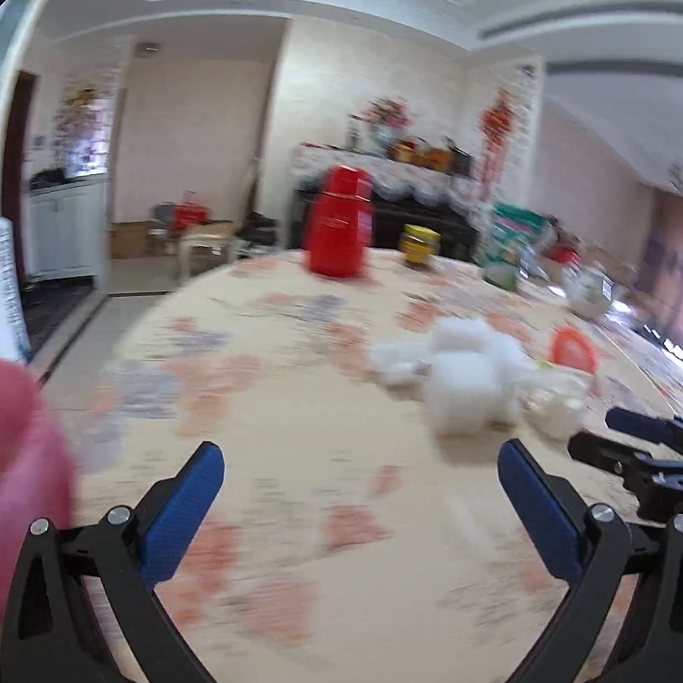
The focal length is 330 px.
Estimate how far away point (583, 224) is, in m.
3.57
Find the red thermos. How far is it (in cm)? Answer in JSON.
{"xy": [341, 228], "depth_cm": 64.9}
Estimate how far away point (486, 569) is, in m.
0.18
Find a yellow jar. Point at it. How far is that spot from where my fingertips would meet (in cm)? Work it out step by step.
Where the fingertips would meet: pixel (360, 438), depth ≈ 13.1 cm
Yellow jar: pixel (420, 244), depth ≈ 84.9 cm
Forward = object depth − fingertip depth = 84.9 − 13.1 = 71.8 cm
Right of the fingertips ≈ 15.7 cm
Down from the fingertips ≈ -31.8 cm
Distance = √(forward² + right² + down²) = √(71.8² + 15.7² + (-31.8)²) = 80.1 cm
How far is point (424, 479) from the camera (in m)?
0.25
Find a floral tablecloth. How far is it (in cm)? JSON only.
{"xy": [276, 407], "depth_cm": 29.7}
